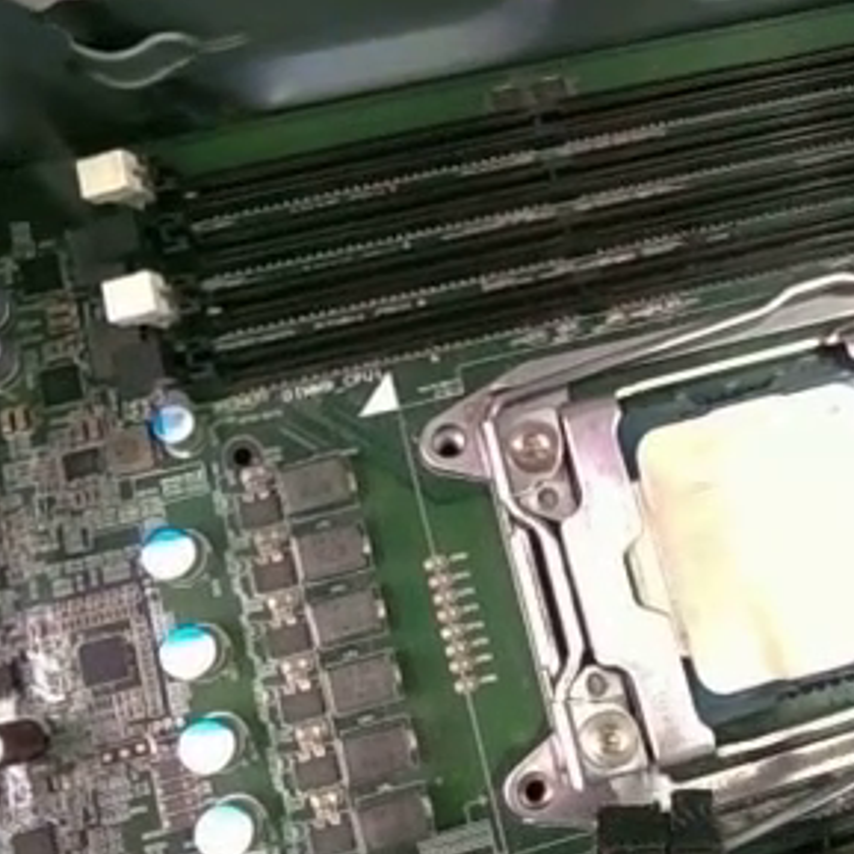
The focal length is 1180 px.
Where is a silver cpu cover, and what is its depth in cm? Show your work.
Pixel: (749, 548)
Opposite edges: (699, 325), (825, 772)
Apparent span = sqrt((825 - 699)^2 + (772 - 325)^2) = 464 px
Actual span: about 7.4 cm
Depth = focal length * actual span / apparent span = 1180 * 7.4 / 464 = 18.8 cm
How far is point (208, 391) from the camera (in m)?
0.18
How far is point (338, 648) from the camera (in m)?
0.18
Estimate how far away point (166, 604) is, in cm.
18.0
